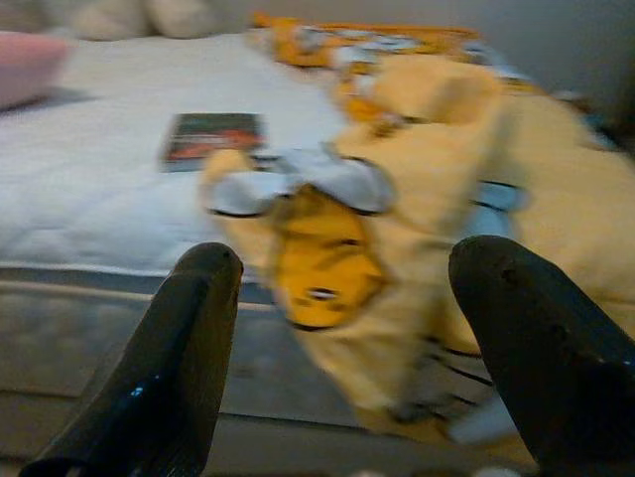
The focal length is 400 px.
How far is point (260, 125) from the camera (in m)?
0.666
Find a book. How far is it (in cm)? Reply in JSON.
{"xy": [199, 133], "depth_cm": 62.3}
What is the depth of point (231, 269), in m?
0.094
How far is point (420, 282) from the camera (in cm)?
36.3
